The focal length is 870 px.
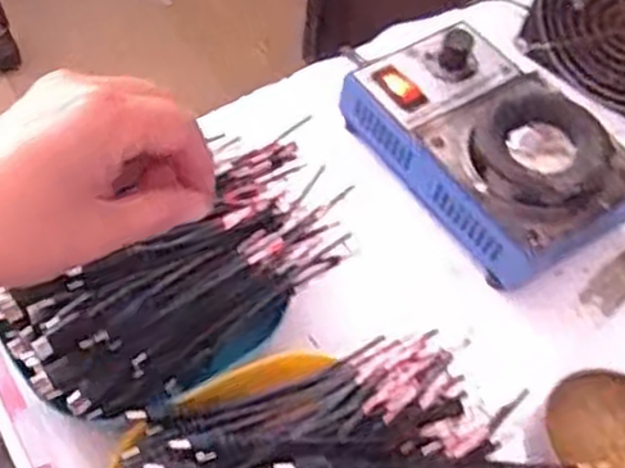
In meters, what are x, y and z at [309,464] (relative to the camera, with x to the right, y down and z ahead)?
(-0.002, 0.093, 0.362)

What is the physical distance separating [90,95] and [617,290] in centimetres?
31.3

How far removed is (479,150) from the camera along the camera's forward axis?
1.562ft

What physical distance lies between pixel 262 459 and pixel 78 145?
158mm

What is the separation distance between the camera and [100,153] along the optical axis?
11.98 inches

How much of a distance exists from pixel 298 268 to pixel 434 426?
0.315ft

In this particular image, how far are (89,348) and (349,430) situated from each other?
0.121 meters

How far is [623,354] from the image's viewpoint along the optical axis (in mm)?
474

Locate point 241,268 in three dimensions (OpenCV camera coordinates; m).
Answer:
(-0.035, 0.017, 0.428)

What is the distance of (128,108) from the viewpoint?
0.316 meters

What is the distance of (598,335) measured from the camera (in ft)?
1.574

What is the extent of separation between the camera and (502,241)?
18.34 inches

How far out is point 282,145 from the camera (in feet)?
1.530

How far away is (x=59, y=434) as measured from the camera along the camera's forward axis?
1.363ft

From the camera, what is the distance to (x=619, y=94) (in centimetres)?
56.0

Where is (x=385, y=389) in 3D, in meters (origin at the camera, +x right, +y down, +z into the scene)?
(0.030, 0.067, 0.391)
